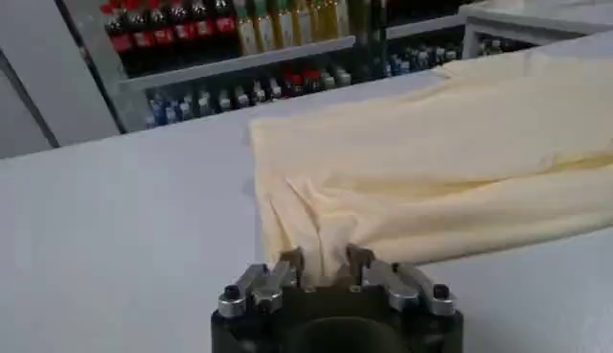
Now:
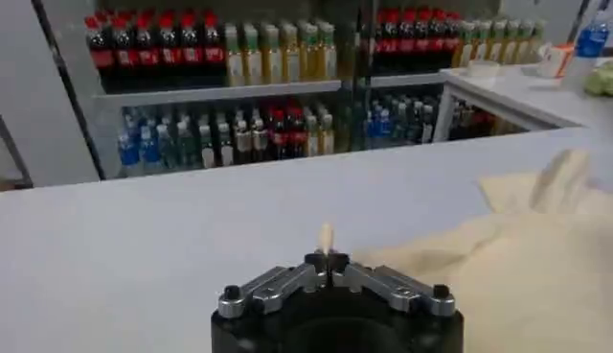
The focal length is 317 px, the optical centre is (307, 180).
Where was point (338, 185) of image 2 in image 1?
[353, 109]
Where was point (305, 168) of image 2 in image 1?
[319, 100]
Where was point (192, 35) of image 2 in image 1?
[202, 8]
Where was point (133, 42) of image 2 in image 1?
[147, 23]
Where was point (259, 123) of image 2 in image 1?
[277, 91]
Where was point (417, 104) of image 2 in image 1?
[438, 51]
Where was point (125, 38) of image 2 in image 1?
[140, 20]
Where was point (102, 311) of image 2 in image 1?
[136, 221]
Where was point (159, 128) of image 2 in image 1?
[182, 106]
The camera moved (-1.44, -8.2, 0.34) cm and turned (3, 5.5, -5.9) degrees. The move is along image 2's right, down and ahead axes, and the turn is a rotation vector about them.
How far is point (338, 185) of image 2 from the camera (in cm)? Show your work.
Same point in image 1: (353, 109)
Lens distortion: small
Without the rotation = (353, 109) rotated by (-3, -5.5, 5.9) degrees = (328, 130)
Parallax in y = 130 - 185 = -55 px
Pixels from centre = 130 - 180 = -50 px
Depth = (focal length * move down - pixels from centre * move ahead) / parallax = (317 * (-8.2) - (-50) * 0.34) / (-55) = (-2599.4 - (-17)) / (-55) = -2582.4 / (-55) = 47.0 cm
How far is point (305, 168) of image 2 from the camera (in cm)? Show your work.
Same point in image 1: (319, 100)
Lens distortion: small
Without the rotation = (319, 100) rotated by (-3, -5.5, 5.9) degrees = (296, 118)
Parallax in y = 118 - 168 = -50 px
Pixels from centre = 118 - 180 = -62 px
Depth = (focal length * move down - pixels from centre * move ahead) / parallax = (317 * (-8.2) - (-62) * 0.34) / (-50) = (-2599.4 - (-21.08)) / (-50) = -2578.32 / (-50) = 51.6 cm
